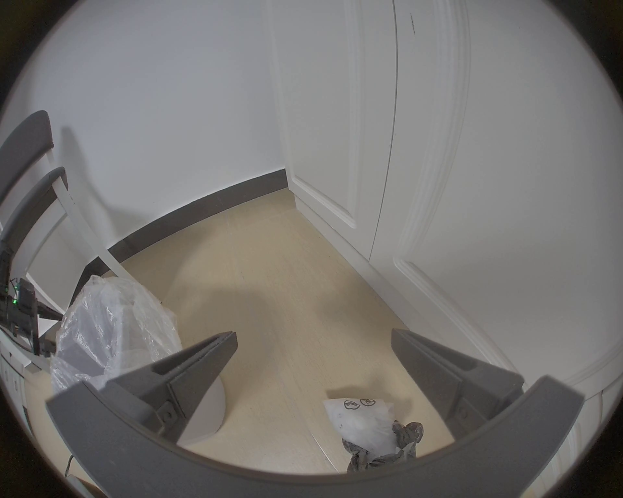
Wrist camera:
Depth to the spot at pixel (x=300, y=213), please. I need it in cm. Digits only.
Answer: 62.6
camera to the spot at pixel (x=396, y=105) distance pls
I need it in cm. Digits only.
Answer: 13.5
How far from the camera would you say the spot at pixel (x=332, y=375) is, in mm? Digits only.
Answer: 260
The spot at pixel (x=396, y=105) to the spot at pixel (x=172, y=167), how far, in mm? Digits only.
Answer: 729
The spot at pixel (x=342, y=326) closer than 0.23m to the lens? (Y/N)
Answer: N
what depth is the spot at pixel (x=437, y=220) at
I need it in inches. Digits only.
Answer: 6.3
